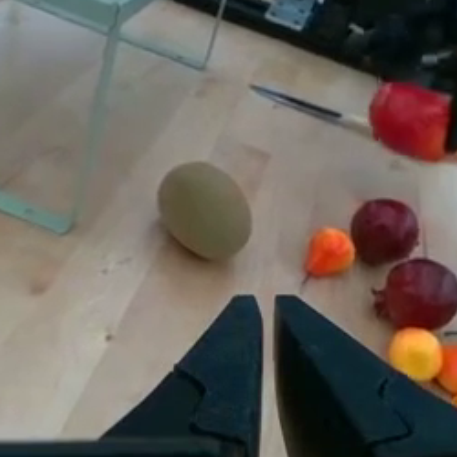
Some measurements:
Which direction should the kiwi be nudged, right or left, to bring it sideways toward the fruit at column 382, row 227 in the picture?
right
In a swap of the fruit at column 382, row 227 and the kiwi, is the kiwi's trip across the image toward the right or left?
right
